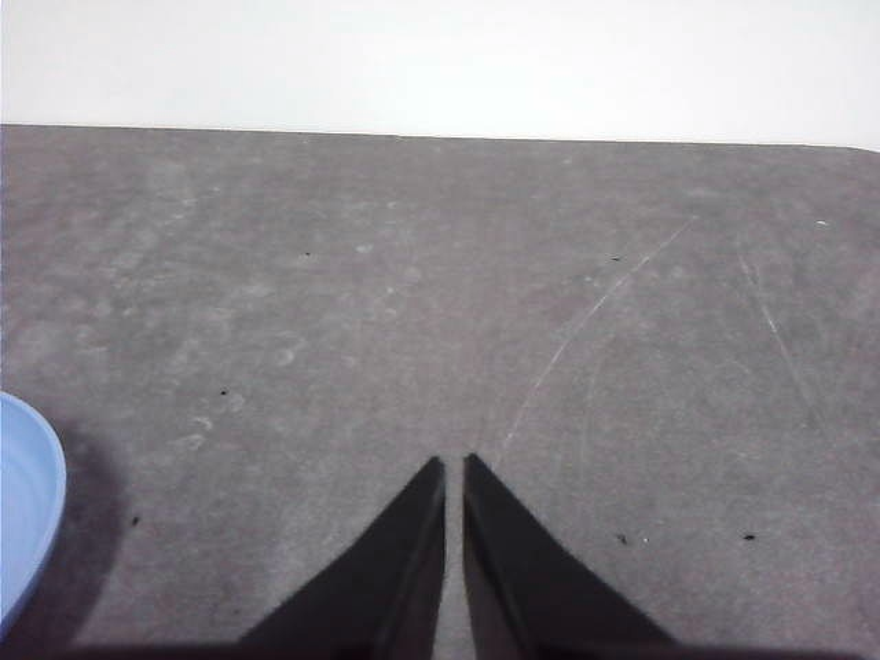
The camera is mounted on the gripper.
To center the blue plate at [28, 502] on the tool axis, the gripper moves 16.7 centimeters left and 8.1 centimeters down.
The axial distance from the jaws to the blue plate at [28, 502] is 10.0 centimeters.
